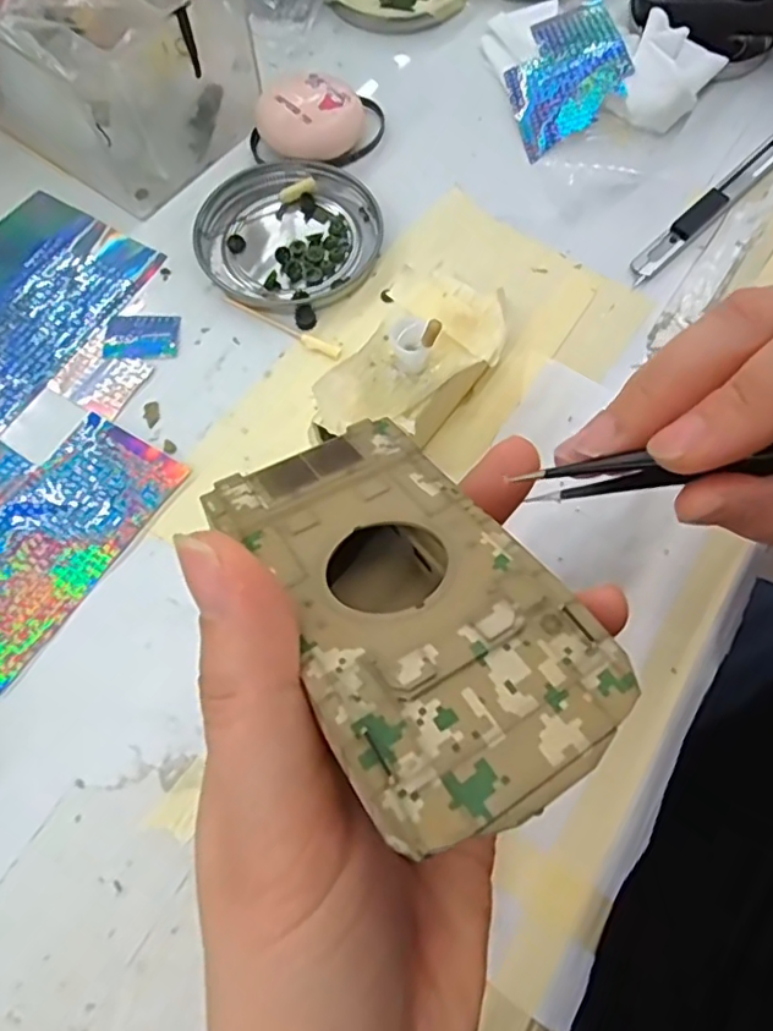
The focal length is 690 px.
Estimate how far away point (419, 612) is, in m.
0.131
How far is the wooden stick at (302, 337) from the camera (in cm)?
28.7
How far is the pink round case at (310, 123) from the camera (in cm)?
32.4
